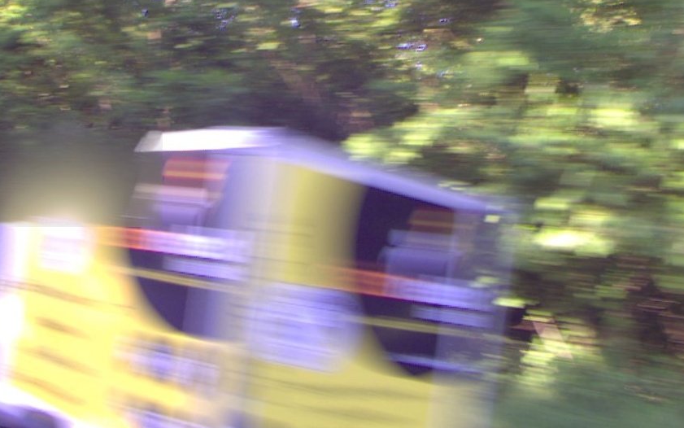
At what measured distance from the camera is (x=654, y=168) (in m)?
8.50

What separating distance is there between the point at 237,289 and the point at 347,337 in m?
0.67

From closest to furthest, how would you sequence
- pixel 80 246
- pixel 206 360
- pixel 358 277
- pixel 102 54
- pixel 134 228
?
pixel 206 360 → pixel 358 277 → pixel 134 228 → pixel 80 246 → pixel 102 54

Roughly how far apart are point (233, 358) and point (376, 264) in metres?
0.83

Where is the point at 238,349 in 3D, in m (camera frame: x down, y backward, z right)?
(0.47, -2.87, -0.38)

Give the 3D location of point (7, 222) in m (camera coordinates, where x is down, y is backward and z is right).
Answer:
(0.05, -4.46, -1.92)

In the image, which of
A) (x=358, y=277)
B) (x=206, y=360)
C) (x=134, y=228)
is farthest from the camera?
(x=134, y=228)

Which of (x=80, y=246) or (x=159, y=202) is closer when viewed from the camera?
(x=159, y=202)

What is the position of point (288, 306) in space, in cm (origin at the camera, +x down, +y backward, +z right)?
(34, -307, -21)

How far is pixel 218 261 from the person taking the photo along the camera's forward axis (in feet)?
9.74

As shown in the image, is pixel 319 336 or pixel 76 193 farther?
pixel 76 193

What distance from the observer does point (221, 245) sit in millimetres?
2961

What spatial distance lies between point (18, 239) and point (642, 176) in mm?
6453

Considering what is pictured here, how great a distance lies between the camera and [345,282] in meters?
3.24

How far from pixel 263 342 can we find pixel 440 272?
999 mm

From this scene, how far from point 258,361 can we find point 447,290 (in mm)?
1057

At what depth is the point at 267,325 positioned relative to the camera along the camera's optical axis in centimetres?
292

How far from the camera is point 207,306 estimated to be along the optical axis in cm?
299

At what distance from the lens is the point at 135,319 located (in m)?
3.33

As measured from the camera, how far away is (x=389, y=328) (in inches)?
134

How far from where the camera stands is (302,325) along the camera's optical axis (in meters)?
3.08

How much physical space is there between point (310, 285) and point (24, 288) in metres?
1.91

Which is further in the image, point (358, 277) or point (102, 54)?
point (102, 54)
